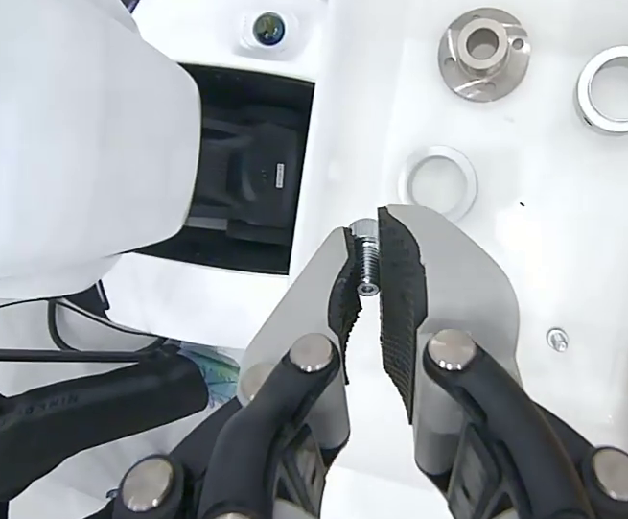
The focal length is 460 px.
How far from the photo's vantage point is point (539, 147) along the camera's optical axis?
259 millimetres

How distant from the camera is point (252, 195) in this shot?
805mm

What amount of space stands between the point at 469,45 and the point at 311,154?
124mm

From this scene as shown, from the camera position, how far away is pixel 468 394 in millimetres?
77

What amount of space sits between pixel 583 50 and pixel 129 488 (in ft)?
0.967

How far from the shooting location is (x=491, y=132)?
0.888ft

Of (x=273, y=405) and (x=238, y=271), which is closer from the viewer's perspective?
(x=273, y=405)

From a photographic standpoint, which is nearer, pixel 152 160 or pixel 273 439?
pixel 273 439

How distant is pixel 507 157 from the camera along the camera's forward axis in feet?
0.879

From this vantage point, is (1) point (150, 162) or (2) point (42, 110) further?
(1) point (150, 162)

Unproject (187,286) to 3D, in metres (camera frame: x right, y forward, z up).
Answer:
(-0.201, 0.781, -0.043)

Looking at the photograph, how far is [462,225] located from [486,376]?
219 millimetres

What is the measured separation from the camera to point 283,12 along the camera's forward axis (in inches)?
26.87

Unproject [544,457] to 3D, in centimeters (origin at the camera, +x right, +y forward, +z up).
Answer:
(3.4, 6.5, -3.0)

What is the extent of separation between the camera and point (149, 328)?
32.78 inches

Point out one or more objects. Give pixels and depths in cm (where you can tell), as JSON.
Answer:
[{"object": "thick metal ring", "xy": [622, 88]}, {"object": "small screw", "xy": [556, 341], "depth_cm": 26.4}, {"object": "thinner flat ring", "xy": [440, 177]}, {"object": "small bolt", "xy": [366, 255], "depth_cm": 12.5}, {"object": "flanged metal hub", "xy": [486, 57], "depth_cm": 25.2}]

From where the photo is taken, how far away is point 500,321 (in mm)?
91

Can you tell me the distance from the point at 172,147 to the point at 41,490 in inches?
57.74
